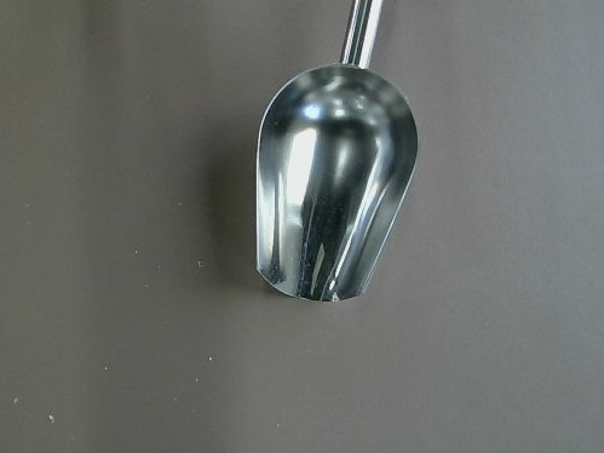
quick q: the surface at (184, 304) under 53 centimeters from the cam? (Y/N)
Y
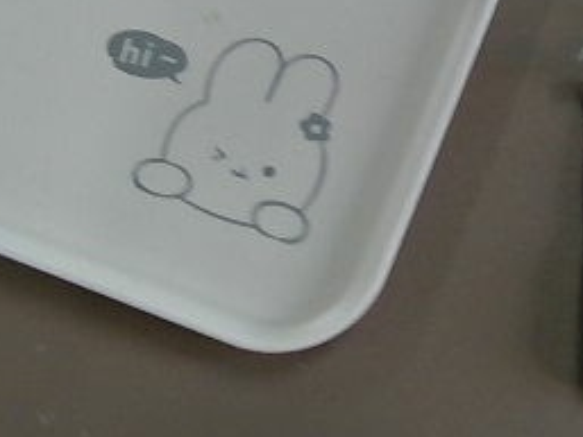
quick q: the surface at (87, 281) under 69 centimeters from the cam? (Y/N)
Y
